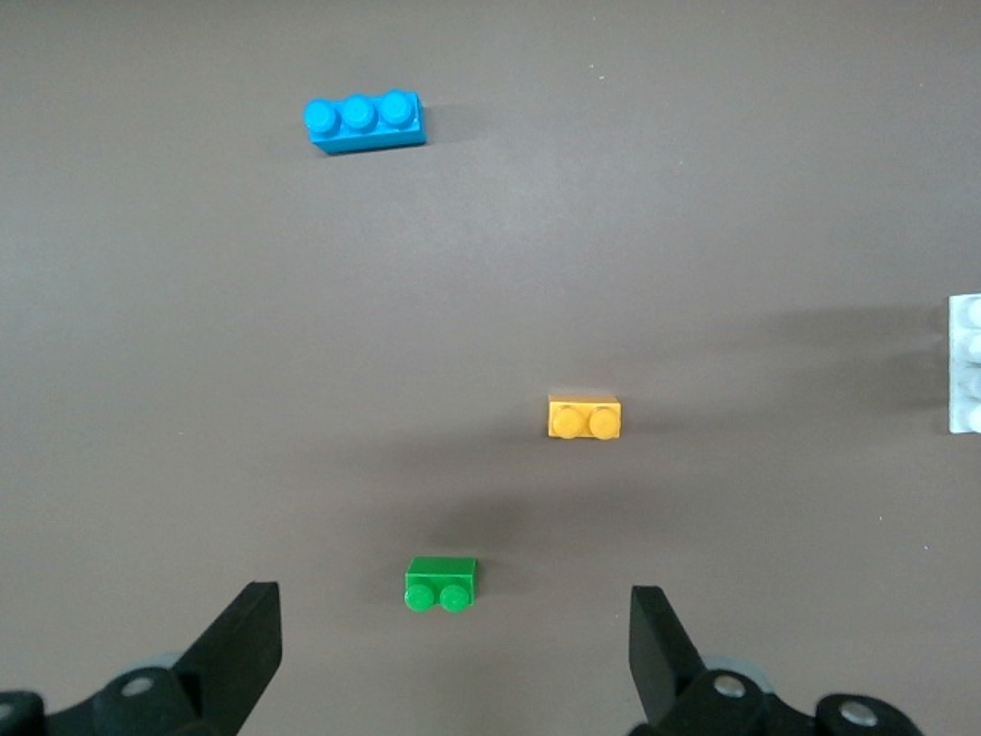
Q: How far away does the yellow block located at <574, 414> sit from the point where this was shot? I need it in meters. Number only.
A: 0.512
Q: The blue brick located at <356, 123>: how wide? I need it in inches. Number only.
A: 1.8
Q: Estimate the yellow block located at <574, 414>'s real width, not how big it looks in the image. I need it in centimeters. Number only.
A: 3.8
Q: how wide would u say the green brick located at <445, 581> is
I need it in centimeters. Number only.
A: 6.5
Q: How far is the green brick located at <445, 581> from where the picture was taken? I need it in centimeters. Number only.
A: 54.4
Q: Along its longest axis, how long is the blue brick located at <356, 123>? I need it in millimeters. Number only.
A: 96
